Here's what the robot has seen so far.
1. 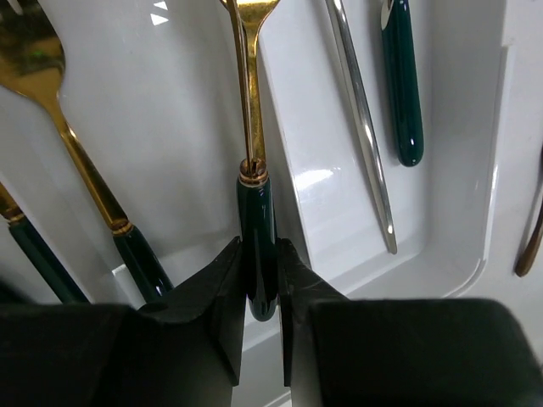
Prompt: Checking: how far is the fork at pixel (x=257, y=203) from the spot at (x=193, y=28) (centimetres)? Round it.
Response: 7

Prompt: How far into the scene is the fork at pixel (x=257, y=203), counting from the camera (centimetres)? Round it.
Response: 11

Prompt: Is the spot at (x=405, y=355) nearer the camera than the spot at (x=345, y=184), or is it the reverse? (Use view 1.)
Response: spot at (x=405, y=355)

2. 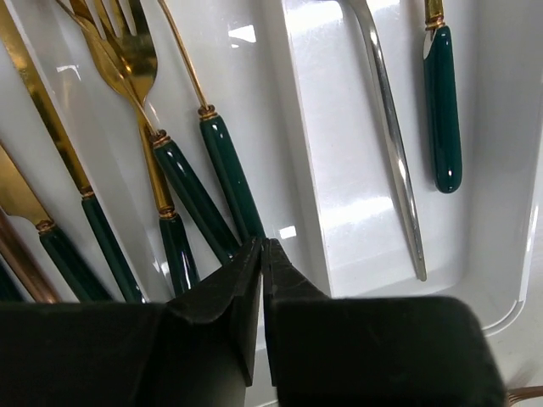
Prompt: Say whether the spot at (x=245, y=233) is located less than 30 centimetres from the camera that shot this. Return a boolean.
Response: True

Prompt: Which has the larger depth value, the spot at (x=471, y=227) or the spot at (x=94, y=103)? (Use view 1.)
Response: spot at (x=471, y=227)

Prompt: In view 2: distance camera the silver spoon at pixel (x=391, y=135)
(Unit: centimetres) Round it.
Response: 16

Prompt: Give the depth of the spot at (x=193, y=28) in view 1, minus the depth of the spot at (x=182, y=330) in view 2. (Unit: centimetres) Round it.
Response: 7

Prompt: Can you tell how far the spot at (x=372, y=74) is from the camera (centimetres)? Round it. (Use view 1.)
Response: 15

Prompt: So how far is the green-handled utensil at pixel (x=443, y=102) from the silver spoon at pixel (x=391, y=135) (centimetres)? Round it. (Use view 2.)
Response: 3

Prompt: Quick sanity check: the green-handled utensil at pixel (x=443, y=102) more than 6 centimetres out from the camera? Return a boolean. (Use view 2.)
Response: True

